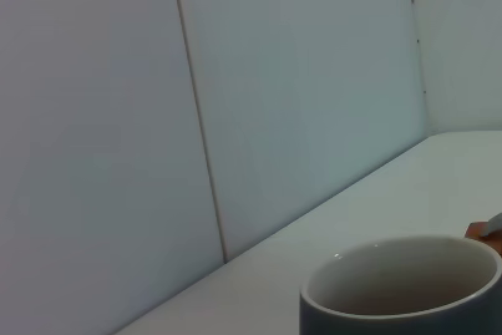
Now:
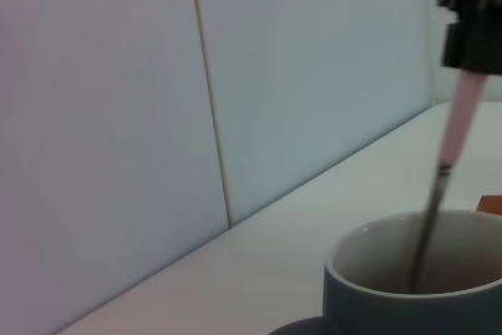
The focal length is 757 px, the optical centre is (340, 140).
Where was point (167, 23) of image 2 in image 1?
[158, 65]
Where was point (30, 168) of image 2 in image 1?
[25, 209]
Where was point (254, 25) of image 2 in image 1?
[245, 64]
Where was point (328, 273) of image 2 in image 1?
[303, 299]
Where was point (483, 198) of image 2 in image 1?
[472, 225]
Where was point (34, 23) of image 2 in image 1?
[27, 69]
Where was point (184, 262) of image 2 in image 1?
[180, 297]
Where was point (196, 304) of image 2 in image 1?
out of view
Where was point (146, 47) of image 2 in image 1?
[137, 89]
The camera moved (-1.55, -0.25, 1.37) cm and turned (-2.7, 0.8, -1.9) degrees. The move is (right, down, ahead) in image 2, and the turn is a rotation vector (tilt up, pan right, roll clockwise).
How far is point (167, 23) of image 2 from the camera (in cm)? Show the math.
Match in image 1: (158, 65)
Lens distortion: small
Corrected for the turn = (158, 65) rotated by (2.7, -0.8, 1.9) degrees = (149, 22)
Disparity in x = 149 - 167 = -18 px
Pixels from centre = 149 - 340 = -191 px
Depth = (focal length · move right - pixels from centre · move ahead) / disparity = (757 · (-1.55) - (-191) · 1.37) / (-18) = (-1173.35 - (-261.67)) / (-18) = -911.68 / (-18) = 50.6 cm
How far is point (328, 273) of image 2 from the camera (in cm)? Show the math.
Match in image 1: (303, 299)
Lens distortion: small
Corrected for the turn = (303, 299) rotated by (2.7, -0.8, 1.9) degrees = (288, 261)
Disparity in x = 288 - 328 = -40 px
Pixels from centre = 288 - 340 = -52 px
Depth = (focal length · move right - pixels from centre · move ahead) / disparity = (757 · (-1.55) - (-52) · 1.37) / (-40) = (-1173.35 - (-71.24)) / (-40) = -1102.11 / (-40) = 27.6 cm
